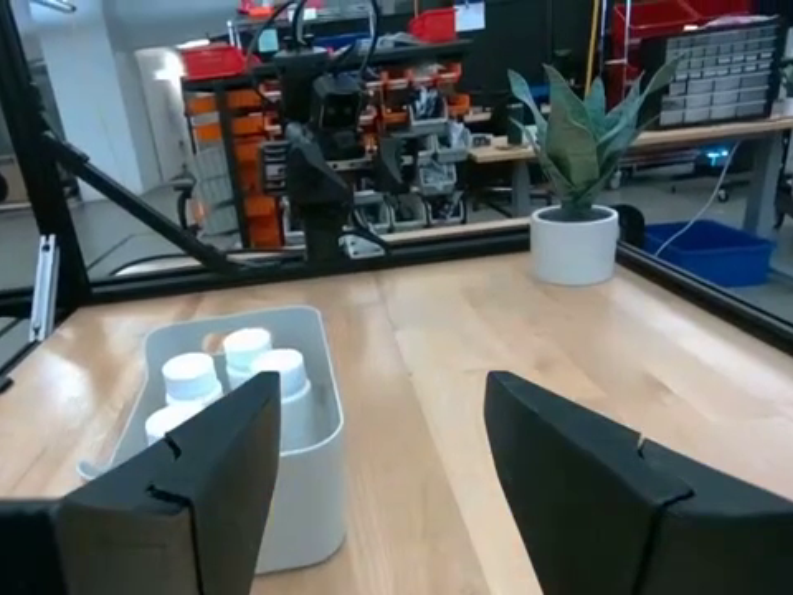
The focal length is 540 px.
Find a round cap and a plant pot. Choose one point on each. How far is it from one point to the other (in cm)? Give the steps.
Round cap: at (248, 341), depth: about 39.6 cm
Plant pot: at (570, 247), depth: about 60.0 cm
Offset in the image plane: about 34.4 cm
Depth offset = 60.0 - 39.6 = 20.4 cm
Total distance = sqrt(offset in the image plane^2 + depth offset^2) = sqrt(34.4^2 + 20.4^2) = 40.0 cm
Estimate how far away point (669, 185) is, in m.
4.12
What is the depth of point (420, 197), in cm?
237.6
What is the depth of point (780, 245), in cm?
294.7
